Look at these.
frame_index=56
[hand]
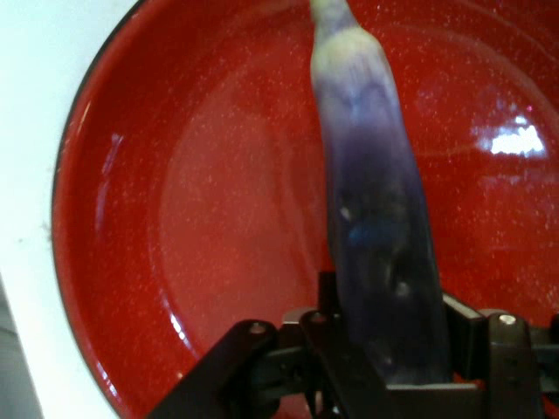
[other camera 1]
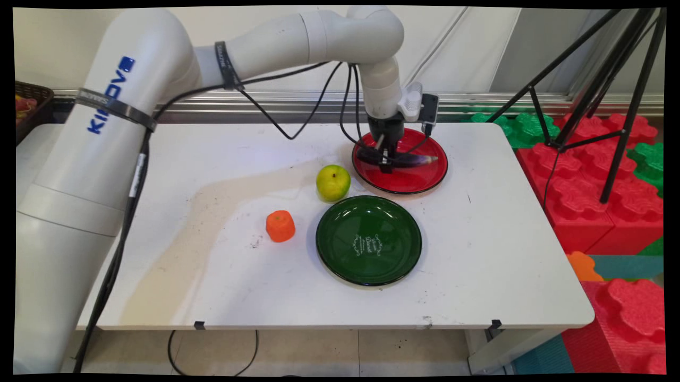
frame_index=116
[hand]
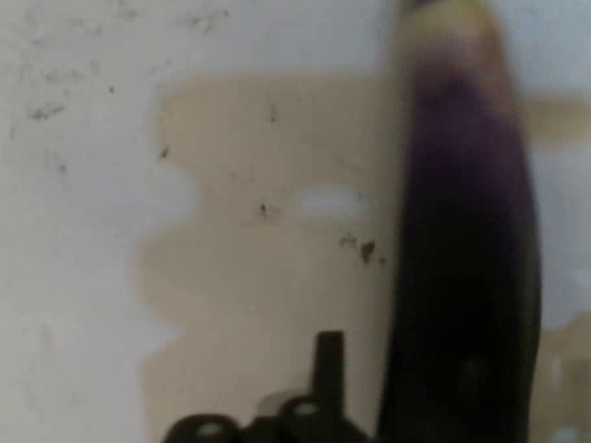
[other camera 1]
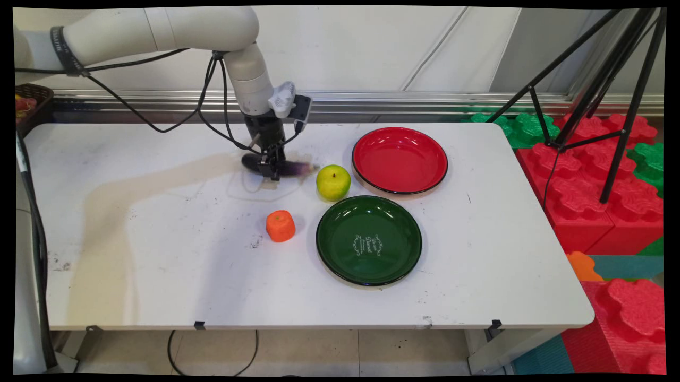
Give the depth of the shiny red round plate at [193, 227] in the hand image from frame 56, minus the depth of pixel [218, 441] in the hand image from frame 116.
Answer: 12.1 cm
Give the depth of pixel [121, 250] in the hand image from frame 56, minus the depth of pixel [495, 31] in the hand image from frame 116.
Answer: 4.6 cm
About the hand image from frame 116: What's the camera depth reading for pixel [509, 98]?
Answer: 20.1 cm
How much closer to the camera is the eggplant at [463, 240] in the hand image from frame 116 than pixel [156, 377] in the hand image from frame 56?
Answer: 3.8 cm
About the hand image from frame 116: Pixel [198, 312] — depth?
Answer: 23.0 cm
